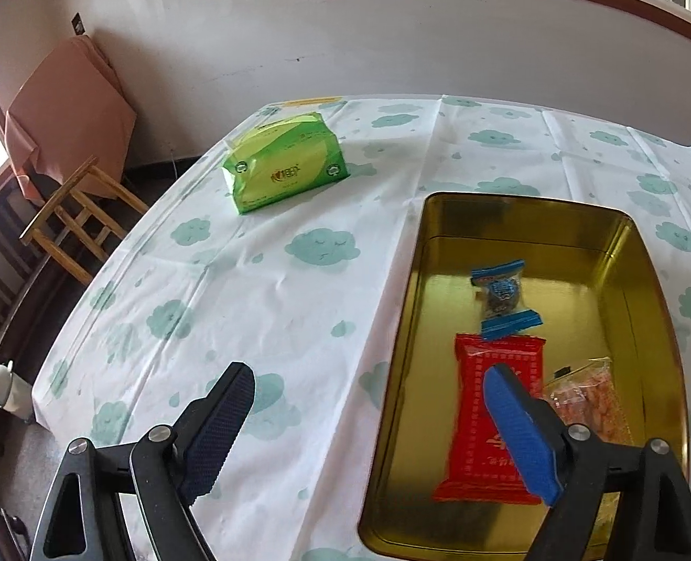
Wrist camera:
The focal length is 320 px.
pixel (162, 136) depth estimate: 1.697 meters
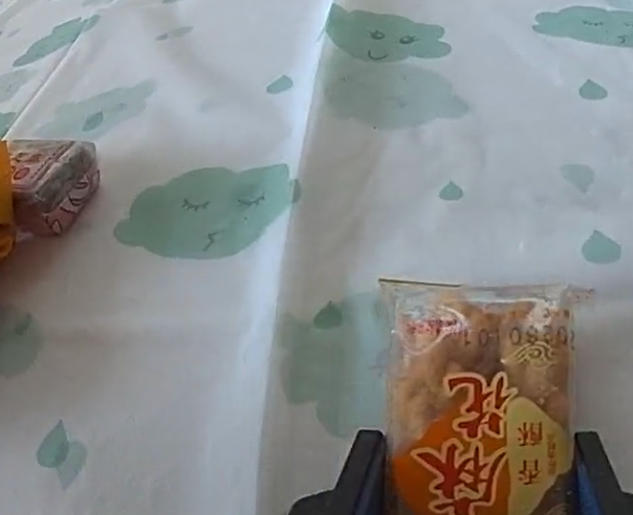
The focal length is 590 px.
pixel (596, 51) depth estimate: 0.224 meters
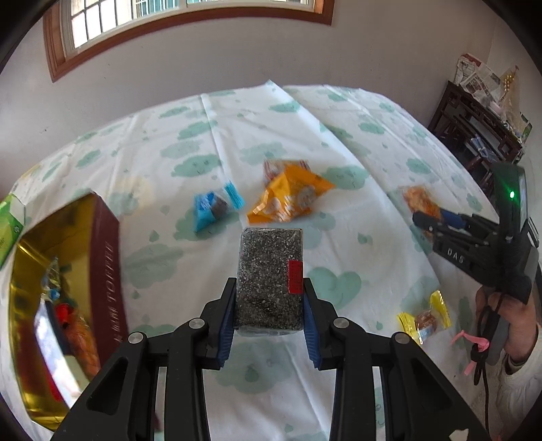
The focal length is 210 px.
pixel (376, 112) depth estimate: 0.403 meters
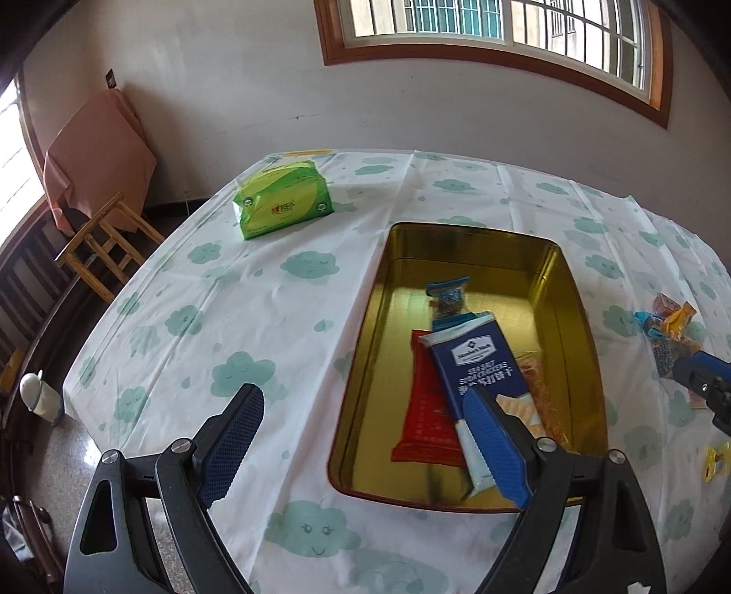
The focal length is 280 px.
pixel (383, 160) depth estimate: 0.498 meters
